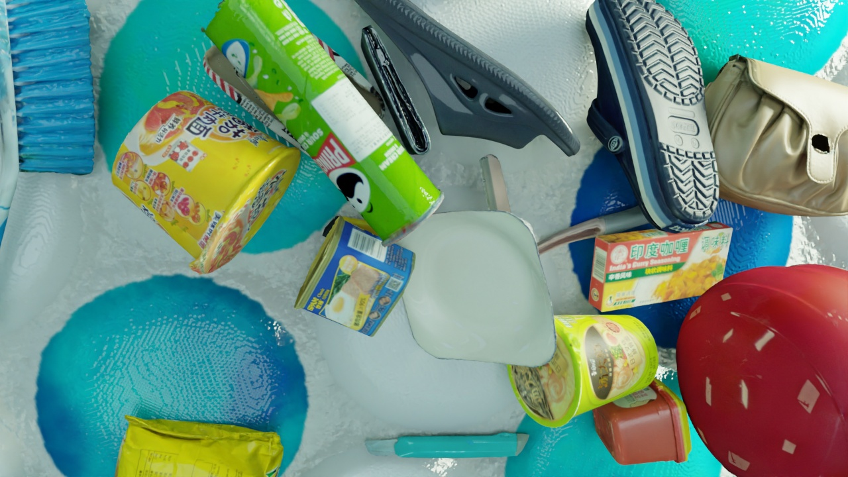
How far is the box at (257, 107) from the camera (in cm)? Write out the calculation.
Edges: (203, 60), (382, 112)
Real size: about 17.3 cm
Apparent size = sqrt((382 - 203)^2 + (112 - 60)^2) = 186 px
Focal length: about 610 px
Distance from the camera = focal length * real size / apparent size = 610 * 17.3 / 186 = 56.7 cm
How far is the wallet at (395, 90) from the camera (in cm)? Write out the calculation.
Edges: (362, 28), (423, 154)
Real size: about 13.1 cm
Apparent size = sqrt((423 - 362)^2 + (154 - 28)^2) = 140 px
Distance from the camera = focal length * real size / apparent size = 610 * 13.1 / 140 = 57.1 cm
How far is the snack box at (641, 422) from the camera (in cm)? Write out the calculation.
Edges: (593, 420), (688, 420)
Real size: about 10.1 cm
Apparent size = 688 - 593 = 95 px
Distance from the camera = focal length * real size / apparent size = 610 * 10.1 / 95 = 64.9 cm
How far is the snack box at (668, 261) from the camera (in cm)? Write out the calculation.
Edges: (590, 274), (728, 256)
Real size: about 14.7 cm
Apparent size = sqrt((728 - 590)^2 + (274 - 256)^2) = 139 px
Distance from the camera = focal length * real size / apparent size = 610 * 14.7 / 139 = 64.5 cm
